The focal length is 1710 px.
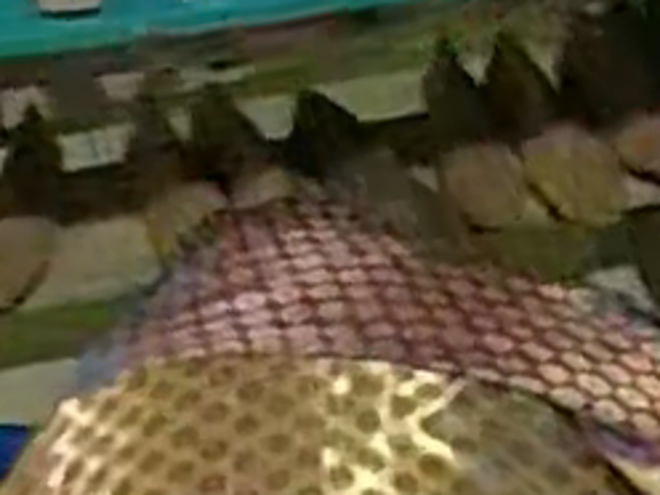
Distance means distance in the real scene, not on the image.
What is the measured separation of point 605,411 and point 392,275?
164mm

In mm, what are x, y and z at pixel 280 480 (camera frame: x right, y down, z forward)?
(-27, 127, 936)

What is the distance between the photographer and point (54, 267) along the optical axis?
161.3 centimetres

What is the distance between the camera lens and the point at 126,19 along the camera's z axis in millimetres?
1213

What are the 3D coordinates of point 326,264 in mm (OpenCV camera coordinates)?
(-3, 11, 1079)

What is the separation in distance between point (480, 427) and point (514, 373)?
47mm

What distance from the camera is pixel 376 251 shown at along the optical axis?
1115mm

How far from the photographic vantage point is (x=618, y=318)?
42.54 inches

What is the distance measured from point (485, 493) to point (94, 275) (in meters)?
0.733

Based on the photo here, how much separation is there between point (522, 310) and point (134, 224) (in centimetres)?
63.4

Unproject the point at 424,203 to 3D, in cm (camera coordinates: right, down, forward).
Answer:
(9.6, -4.5, 174.4)

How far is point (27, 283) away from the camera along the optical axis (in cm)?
160.9

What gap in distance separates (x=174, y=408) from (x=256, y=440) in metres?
0.067

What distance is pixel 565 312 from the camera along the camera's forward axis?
1.069 metres

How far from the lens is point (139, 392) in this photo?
1.024 m

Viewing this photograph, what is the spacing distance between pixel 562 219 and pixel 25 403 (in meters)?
0.595

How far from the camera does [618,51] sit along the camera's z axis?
1587 mm

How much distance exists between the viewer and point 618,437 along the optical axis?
979mm
